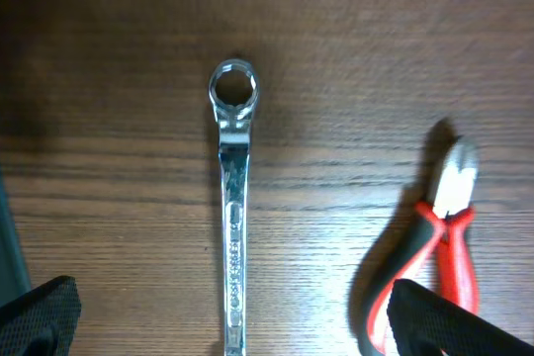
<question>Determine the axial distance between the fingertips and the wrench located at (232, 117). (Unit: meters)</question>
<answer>0.044 m</answer>
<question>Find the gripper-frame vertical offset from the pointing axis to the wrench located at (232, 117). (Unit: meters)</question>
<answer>up: 0.042 m</answer>
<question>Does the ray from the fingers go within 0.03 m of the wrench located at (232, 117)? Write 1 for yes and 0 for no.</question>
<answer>0</answer>
